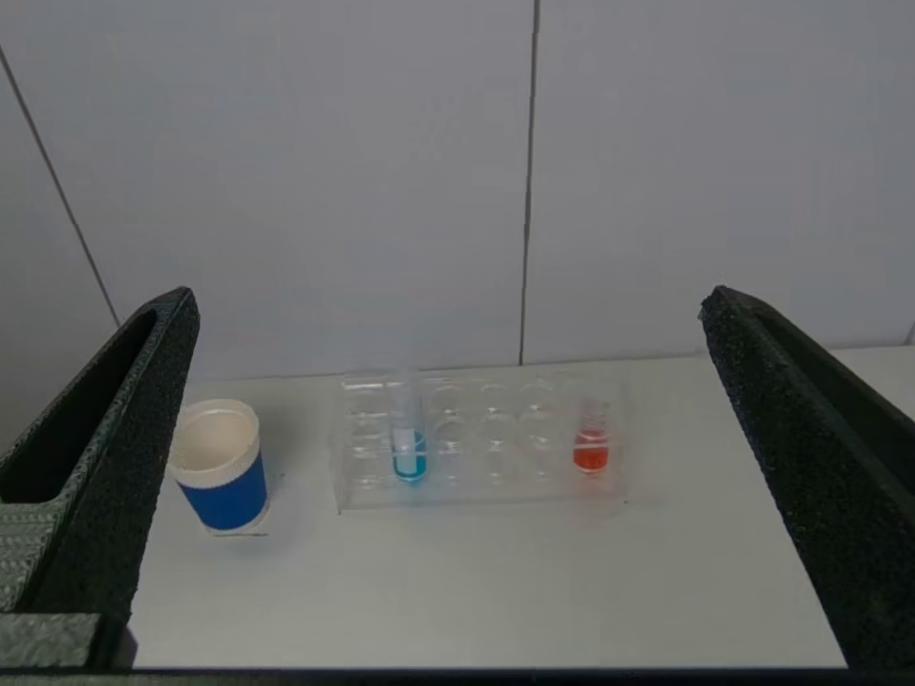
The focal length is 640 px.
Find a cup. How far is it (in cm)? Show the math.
Pixel: (215, 455)
Edges: (208, 400), (223, 532)
Apparent size = sqrt((223 - 208)**2 + (532 - 400)**2) = 133 px
True size ~ 10.7 cm
Distance = focal length * true size / apparent size = 640 * 10.7 / 133 = 51.5 cm
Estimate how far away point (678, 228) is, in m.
0.567
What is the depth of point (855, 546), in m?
0.078
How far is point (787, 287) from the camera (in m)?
0.607
